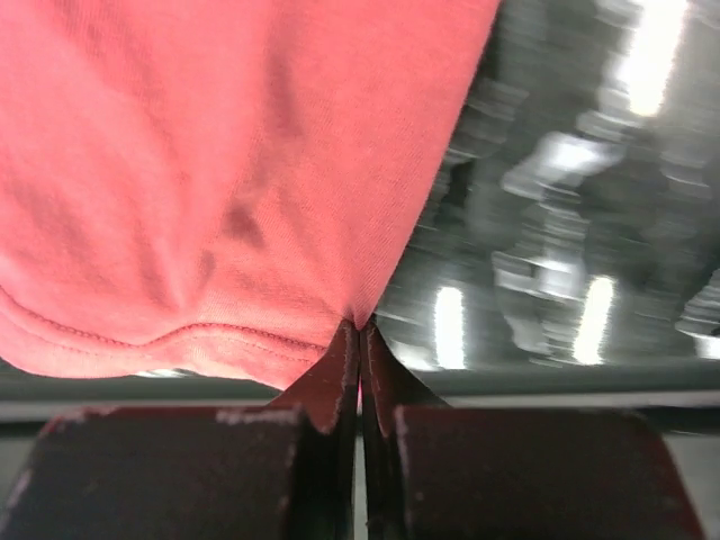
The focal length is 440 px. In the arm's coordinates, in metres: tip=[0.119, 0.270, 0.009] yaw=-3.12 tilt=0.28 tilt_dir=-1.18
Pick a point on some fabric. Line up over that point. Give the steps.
Fabric: pixel (218, 165)
Spot straight below the gripper: (360, 325)
Error right in the image ≈ -0.037 m
Error up in the image ≈ 0.058 m
Image right, in the arm's axes = (cos(yaw), sin(yaw)) = (cos(-3.12), sin(-3.12)) = (-1.000, -0.022)
Image up, in the arm's axes = (-sin(yaw), cos(yaw)) = (0.022, -1.000)
Move = error right × image right + error up × image up = -0.037 × (-1.000, -0.022) + 0.058 × (0.022, -1.000) = (0.038, -0.057) m
New position = tip + move = (0.119, 0.270) + (0.038, -0.057) = (0.157, 0.213) m
Length of the move = √(0.038² + (-0.057)²) = 0.069 m
Lined up to begin with (within 0.02 m)? 0.069 ≥ 0.02, so no
